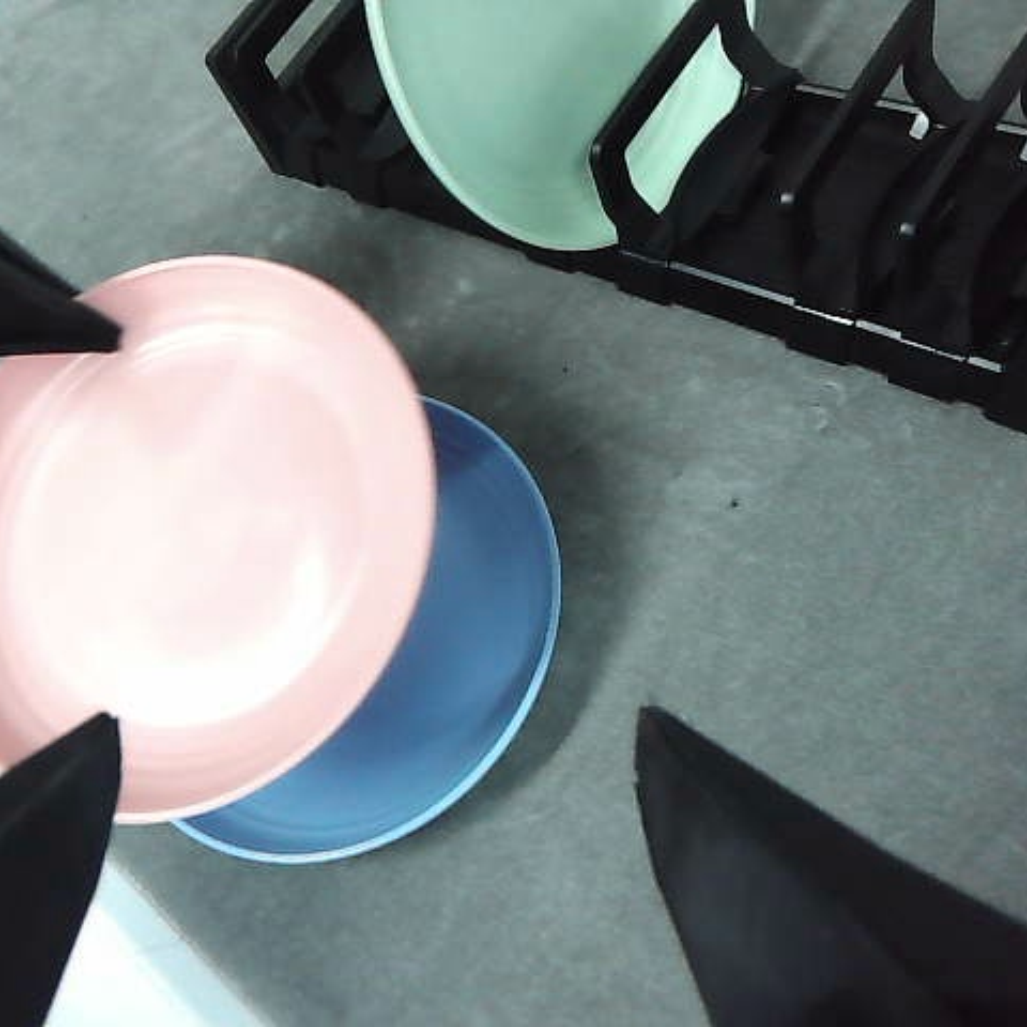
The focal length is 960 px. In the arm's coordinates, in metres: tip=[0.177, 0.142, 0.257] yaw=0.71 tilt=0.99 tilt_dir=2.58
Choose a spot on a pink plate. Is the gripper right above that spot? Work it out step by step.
Pink plate: pixel (187, 525)
Going straight down, the gripper lands at: (669, 971)
Offset right in the image: about -0.140 m
Offset up in the image: about 0.145 m
Image right, in the arm's axes = (cos(yaw), sin(yaw)) = (cos(0.71), sin(0.71)) = (0.758, 0.652)
Image up, in the arm's axes = (-sin(yaw), cos(yaw)) = (-0.652, 0.758)
Move = offset right * image right + offset up * image up = -0.140 * (0.758, 0.652) + 0.145 * (-0.652, 0.758) = (-0.201, 0.019) m
Target = tip + move = (0.177, 0.142) + (-0.201, 0.019) = (-0.024, 0.161) m
Distance to move = sqrt((-0.201)^2 + 0.019^2) = 0.202 m
Lined up (within 0.02 m)? 0.202 >= 0.02, so no
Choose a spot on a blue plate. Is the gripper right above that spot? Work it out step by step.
Blue plate: pixel (473, 645)
Going straight down, the gripper lands at: (669, 971)
Offset right in the image: about -0.054 m
Offset up in the image: about 0.112 m
Image right, in the arm's axes = (cos(yaw), sin(yaw)) = (cos(0.71), sin(0.71)) = (0.758, 0.652)
Image up, in the arm's axes = (-sin(yaw), cos(yaw)) = (-0.652, 0.758)
Move = offset right * image right + offset up * image up = -0.054 * (0.758, 0.652) + 0.112 * (-0.652, 0.758) = (-0.114, 0.050) m
Target = tip + move = (0.177, 0.142) + (-0.114, 0.050) = (0.063, 0.192) m
Distance to move = sqrt((-0.114)^2 + 0.050^2) = 0.124 m
Lined up (within 0.02 m)? 0.124 >= 0.02, so no
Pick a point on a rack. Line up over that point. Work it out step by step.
Rack: pixel (874, 281)
Going straight down, the gripper lands at: (669, 971)
Offset right in the image: about 0.112 m
Offset up in the image: about 0.224 m
Image right, in the arm's axes = (cos(yaw), sin(yaw)) = (cos(0.71), sin(0.71)) = (0.758, 0.652)
Image up, in the arm's axes = (-sin(yaw), cos(yaw)) = (-0.652, 0.758)
Move = offset right * image right + offset up * image up = 0.112 * (0.758, 0.652) + 0.224 * (-0.652, 0.758) = (-0.061, 0.243) m
Target = tip + move = (0.177, 0.142) + (-0.061, 0.243) = (0.116, 0.385) m
Distance to move = sqrt((-0.061)^2 + 0.243^2) = 0.251 m
Lined up before moving (within 0.02 m)? 0.251 >= 0.02, so no
